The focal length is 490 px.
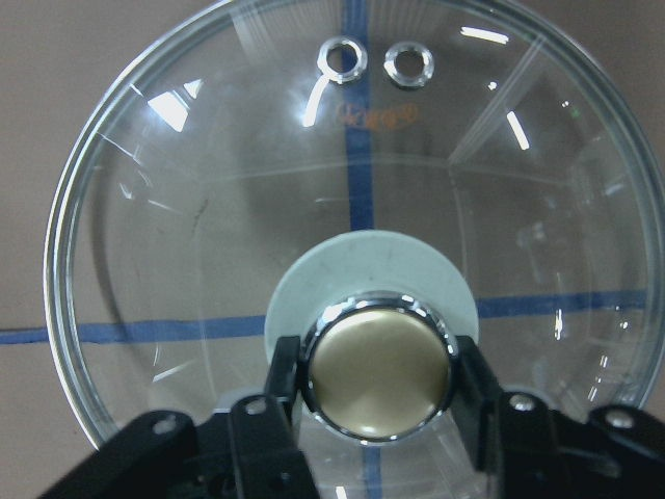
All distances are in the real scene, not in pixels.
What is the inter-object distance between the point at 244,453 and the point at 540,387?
0.637 feet

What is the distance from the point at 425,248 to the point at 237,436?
0.084 metres

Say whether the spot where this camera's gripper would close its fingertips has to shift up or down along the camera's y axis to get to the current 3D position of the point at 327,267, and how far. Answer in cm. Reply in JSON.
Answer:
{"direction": "up", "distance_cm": 3.2}

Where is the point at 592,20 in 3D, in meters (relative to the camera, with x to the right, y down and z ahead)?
(0.101, -0.091, 0.194)

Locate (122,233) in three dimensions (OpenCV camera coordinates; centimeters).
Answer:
(-9.5, -0.6, 21.1)

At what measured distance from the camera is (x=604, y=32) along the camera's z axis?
0.196m

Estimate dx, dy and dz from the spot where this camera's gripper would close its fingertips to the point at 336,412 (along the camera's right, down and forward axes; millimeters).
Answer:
(-13, 9, -18)

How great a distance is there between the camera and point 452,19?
0.618 feet

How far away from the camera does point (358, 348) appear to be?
140mm

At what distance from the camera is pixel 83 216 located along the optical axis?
20.8cm

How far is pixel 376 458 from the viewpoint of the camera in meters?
0.250

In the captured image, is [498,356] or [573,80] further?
[498,356]

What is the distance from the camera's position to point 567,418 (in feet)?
0.364

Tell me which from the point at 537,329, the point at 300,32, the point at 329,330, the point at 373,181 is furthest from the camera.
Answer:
the point at 537,329

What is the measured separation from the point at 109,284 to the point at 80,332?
29 millimetres

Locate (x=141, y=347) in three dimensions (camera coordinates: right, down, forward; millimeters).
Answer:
(-94, 47, 229)

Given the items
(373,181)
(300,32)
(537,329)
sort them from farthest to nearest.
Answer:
(537,329), (373,181), (300,32)

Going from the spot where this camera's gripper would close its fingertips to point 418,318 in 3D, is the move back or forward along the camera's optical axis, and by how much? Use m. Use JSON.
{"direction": "back", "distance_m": 0.020}

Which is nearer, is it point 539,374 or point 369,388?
point 369,388

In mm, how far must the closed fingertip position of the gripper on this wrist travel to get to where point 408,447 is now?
112

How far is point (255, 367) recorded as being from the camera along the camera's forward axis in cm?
23.4

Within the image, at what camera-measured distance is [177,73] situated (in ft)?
0.620

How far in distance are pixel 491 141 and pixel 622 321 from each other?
4.05 inches

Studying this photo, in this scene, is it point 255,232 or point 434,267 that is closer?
point 434,267

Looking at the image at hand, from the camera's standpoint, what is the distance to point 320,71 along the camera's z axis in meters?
0.193

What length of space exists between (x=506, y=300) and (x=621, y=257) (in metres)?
0.052
